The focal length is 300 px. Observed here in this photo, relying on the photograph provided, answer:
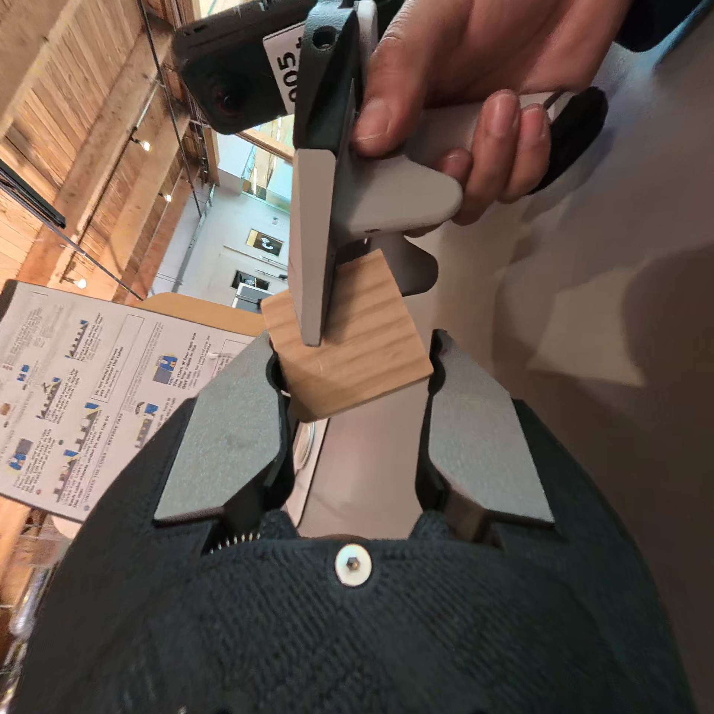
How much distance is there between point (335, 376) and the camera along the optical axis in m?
0.105

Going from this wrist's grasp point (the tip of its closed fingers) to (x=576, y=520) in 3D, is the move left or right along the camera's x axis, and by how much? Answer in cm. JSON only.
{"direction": "right", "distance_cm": 4.4}

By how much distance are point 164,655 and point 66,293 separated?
23.96 inches

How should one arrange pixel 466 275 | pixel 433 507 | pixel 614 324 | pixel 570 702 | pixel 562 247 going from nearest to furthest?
pixel 570 702
pixel 433 507
pixel 614 324
pixel 562 247
pixel 466 275

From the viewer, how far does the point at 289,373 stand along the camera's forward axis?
0.108 metres

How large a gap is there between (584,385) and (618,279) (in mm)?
46

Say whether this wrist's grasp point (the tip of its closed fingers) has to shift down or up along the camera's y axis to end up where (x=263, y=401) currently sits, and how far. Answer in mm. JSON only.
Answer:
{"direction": "down", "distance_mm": 28}

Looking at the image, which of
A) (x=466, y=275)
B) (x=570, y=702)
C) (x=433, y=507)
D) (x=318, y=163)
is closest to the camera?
(x=570, y=702)

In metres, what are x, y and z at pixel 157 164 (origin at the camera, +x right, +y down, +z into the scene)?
(-3.154, -3.043, 4.727)

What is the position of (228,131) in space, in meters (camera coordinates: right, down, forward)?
(-0.076, -0.133, 0.177)

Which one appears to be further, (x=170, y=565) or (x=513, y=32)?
(x=513, y=32)

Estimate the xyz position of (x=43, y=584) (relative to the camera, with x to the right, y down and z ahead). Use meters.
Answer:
(-4.317, 3.138, 4.127)

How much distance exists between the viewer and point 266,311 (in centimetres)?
11.5

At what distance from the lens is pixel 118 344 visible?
0.429 m

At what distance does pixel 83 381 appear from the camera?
420mm

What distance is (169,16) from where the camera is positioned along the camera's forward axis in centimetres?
376.3

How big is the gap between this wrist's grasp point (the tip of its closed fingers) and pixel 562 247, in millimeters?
114

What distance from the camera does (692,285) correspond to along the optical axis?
0.101 meters

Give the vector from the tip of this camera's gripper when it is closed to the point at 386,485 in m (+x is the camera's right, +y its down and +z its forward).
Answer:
(0.025, 0.119, 0.093)

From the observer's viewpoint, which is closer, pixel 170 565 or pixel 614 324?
pixel 170 565

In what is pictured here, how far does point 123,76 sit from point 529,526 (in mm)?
5726

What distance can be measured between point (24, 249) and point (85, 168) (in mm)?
1137

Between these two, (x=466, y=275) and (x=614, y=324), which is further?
(x=466, y=275)

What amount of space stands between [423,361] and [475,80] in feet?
0.410

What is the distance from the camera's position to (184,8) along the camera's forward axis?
3.697 m

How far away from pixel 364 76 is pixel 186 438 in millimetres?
147

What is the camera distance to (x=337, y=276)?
0.114 m
